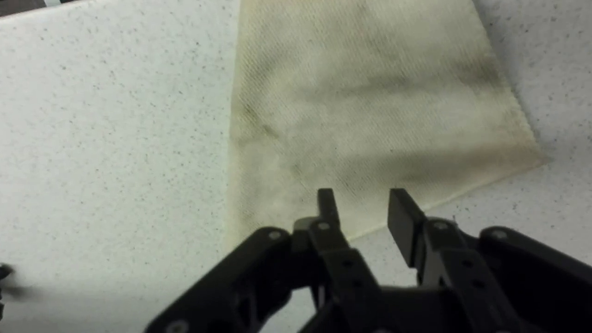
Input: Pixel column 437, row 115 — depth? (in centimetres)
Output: 21.8
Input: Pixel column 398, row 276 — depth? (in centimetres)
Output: 29.3
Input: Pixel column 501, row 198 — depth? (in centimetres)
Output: 24.2
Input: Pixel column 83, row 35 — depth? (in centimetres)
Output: 22.5
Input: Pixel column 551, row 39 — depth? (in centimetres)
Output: 18.7
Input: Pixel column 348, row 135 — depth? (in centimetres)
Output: 23.4
